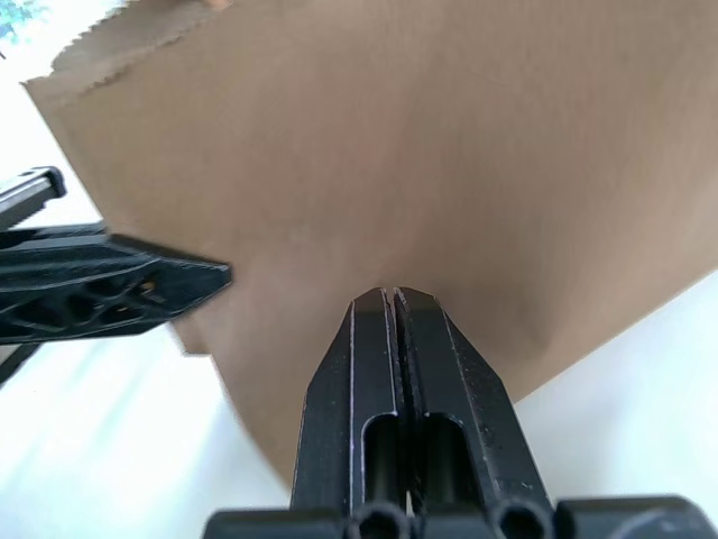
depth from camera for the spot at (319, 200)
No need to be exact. about 94 mm
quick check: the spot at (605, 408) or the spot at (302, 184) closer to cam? the spot at (302, 184)
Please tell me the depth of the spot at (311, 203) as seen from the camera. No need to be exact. about 94 mm
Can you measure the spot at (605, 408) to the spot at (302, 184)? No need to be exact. about 108 mm
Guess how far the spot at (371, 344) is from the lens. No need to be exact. about 72 mm
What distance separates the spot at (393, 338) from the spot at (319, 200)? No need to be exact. about 35 mm
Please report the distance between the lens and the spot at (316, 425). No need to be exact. about 62 mm
